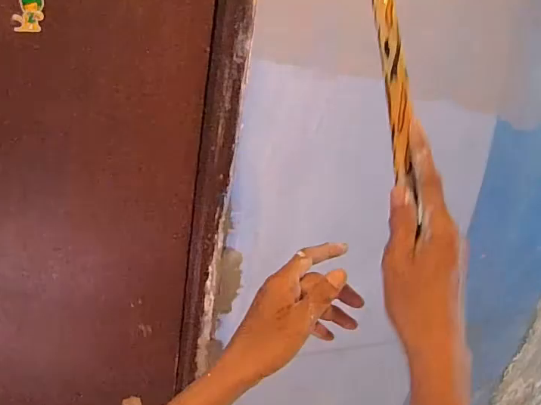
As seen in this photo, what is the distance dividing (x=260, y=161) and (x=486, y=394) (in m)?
1.42

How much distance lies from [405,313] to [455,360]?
0.05 metres

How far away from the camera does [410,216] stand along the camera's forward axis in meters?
0.35

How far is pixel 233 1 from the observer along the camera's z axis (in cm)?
82.2

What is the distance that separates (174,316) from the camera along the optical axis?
1.11m

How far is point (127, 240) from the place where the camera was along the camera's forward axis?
1.02 meters

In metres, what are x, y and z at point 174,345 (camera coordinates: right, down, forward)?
(-0.237, 0.367, 1.136)

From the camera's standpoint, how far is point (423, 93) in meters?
0.96

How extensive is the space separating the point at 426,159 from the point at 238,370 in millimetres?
225

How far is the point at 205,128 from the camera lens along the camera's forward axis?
36.85 inches

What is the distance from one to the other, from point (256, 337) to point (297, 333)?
0.112ft

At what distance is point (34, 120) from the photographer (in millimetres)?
913

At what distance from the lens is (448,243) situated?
32.6 centimetres

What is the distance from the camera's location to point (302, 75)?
0.91 meters

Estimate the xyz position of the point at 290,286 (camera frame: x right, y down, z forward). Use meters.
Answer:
(0.019, 0.075, 0.411)

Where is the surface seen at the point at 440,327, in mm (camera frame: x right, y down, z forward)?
(122, 89, 309)
